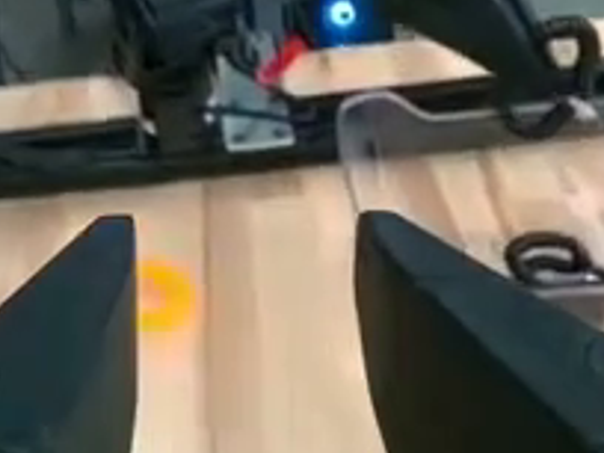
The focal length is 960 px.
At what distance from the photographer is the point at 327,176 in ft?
2.291

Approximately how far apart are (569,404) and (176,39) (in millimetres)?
600

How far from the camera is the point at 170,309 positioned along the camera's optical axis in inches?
23.37

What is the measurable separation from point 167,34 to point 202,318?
193 millimetres

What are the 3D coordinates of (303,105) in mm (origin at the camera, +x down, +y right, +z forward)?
(-93, -1, 734)

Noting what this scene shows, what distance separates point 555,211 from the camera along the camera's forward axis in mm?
650

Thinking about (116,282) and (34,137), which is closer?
(116,282)

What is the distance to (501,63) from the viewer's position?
0.439 meters

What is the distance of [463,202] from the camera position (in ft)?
2.178

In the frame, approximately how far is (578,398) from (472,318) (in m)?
0.013

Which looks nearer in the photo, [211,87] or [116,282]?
[116,282]

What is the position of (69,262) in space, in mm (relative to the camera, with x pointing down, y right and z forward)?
(3, -22, 90)

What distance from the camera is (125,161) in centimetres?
69.9

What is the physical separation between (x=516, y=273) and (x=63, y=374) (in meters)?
0.521

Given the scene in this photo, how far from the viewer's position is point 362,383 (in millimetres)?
539

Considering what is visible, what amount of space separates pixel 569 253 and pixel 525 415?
0.529 m

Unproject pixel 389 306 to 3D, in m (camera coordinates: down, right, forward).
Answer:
(0.007, 0.008, 0.098)

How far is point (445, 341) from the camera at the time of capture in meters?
0.086

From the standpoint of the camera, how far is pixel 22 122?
0.774m

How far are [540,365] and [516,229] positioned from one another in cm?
57.4
